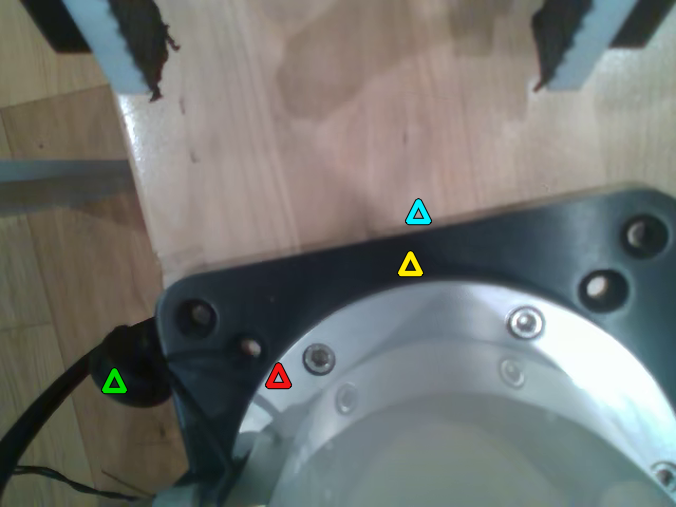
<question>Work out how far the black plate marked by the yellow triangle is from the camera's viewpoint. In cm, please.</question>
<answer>17.8 cm</answer>
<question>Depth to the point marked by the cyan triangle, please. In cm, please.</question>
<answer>17.9 cm</answer>
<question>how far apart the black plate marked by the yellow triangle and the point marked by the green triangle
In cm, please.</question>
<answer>8.9 cm</answer>
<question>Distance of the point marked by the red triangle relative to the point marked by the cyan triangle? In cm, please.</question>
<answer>5.9 cm</answer>
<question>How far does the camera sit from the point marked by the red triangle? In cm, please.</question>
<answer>17.3 cm</answer>
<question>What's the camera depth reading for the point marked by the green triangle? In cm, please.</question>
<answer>18.2 cm</answer>
